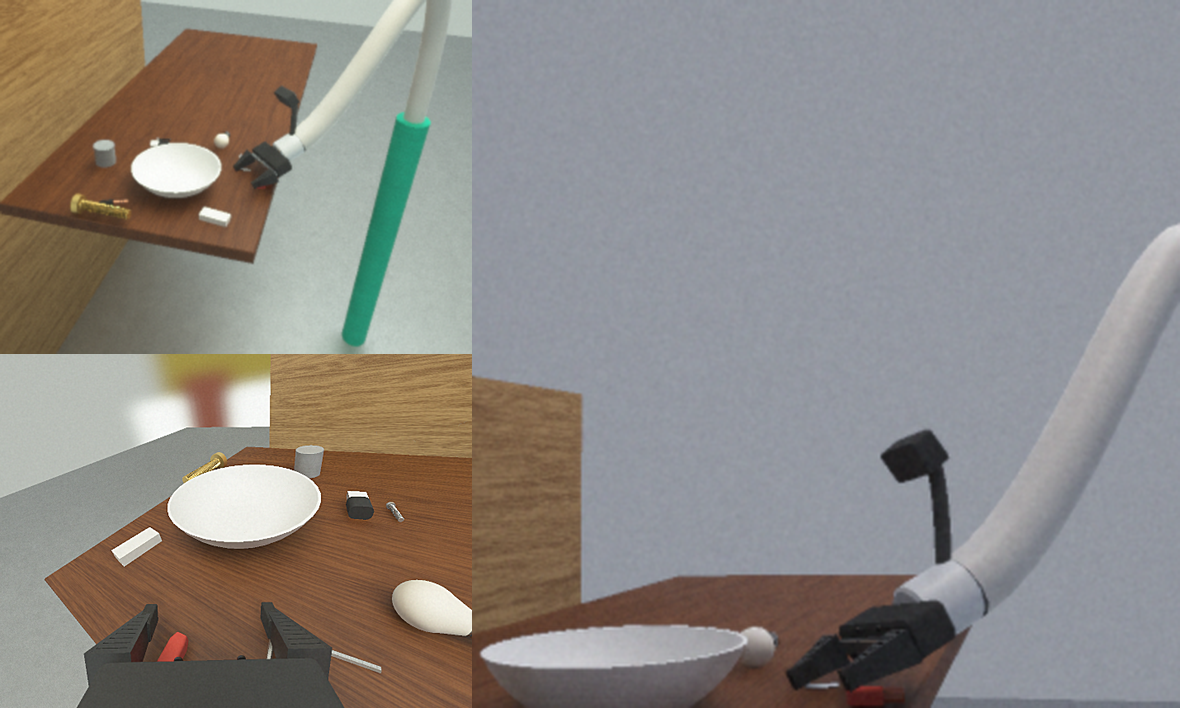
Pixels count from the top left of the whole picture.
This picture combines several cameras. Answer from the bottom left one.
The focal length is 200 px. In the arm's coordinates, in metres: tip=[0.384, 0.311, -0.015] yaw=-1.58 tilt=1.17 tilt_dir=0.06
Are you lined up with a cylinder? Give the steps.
Cylinder: pixel (308, 461)
Going straight down, the gripper lands at: (212, 621)
Error right in the picture ≈ 0.178 m
Error up in the picture ≈ 0.242 m
Picture right, in the arm's axes = (cos(yaw), sin(yaw)) = (cos(-1.58), sin(-1.58)) = (-0.009, -1.000)
Picture up, in the arm's axes = (-sin(yaw), cos(yaw)) = (1.000, -0.009)
Move = error right × picture right + error up × picture up = 0.178 × (-0.009, -1.000) + 0.242 × (1.000, -0.009) = (0.240, -0.180) m
Target = tip + move = (0.384, 0.311) + (0.240, -0.180) = (0.624, 0.131) m
Distance to move = √(0.240² + (-0.180)²) = 0.300 m
Lined up (within 0.02 m)? 0.300 ≥ 0.02, so no
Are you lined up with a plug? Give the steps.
Plug: pixel (359, 505)
Going straight down, the gripper lands at: (212, 621)
Error right in the picture ≈ 0.187 m
Error up in the picture ≈ 0.114 m
Picture right, in the arm's axes = (cos(yaw), sin(yaw)) = (cos(-1.58), sin(-1.58)) = (-0.009, -1.000)
Picture up, in the arm's axes = (-sin(yaw), cos(yaw)) = (1.000, -0.009)
Move = error right × picture right + error up × picture up = 0.187 × (-0.009, -1.000) + 0.114 × (1.000, -0.009) = (0.112, -0.188) m
Target = tip + move = (0.384, 0.311) + (0.112, -0.188) = (0.496, 0.123) m
Distance to move = √(0.112² + (-0.188)²) = 0.219 m
Lined up (within 0.02 m)? 0.219 ≥ 0.02, so no
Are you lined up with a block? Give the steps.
Block: pixel (136, 546)
Going straight down, the gripper lands at: (212, 621)
Error right in the picture ≈ -0.092 m
Error up in the picture ≈ 0.095 m
Picture right, in the arm's axes = (cos(yaw), sin(yaw)) = (cos(-1.58), sin(-1.58)) = (-0.009, -1.000)
Picture up, in the arm's axes = (-sin(yaw), cos(yaw)) = (1.000, -0.009)
Move = error right × picture right + error up × picture up = -0.092 × (-0.009, -1.000) + 0.095 × (1.000, -0.009) = (0.096, 0.091) m
Target = tip + move = (0.384, 0.311) + (0.096, 0.091) = (0.480, 0.402) m
Distance to move = √(0.096² + 0.091²) = 0.132 m
Lined up (within 0.02 m)? 0.132 ≥ 0.02, so no
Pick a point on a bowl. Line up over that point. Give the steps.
Bowl: pixel (244, 505)
Going straight down, the gripper lands at: (212, 621)
Error right in the picture ≈ 0.054 m
Error up in the picture ≈ 0.173 m
Picture right, in the arm's axes = (cos(yaw), sin(yaw)) = (cos(-1.58), sin(-1.58)) = (-0.009, -1.000)
Picture up, in the arm's axes = (-sin(yaw), cos(yaw)) = (1.000, -0.009)
Move = error right × picture right + error up × picture up = 0.054 × (-0.009, -1.000) + 0.173 × (1.000, -0.009) = (0.173, -0.056) m
Target = tip + move = (0.384, 0.311) + (0.173, -0.056) = (0.557, 0.255) m
Distance to move = √(0.173² + (-0.056)²) = 0.182 m
Lined up to begin with (within 0.02 m)? 0.182 ≥ 0.02, so no
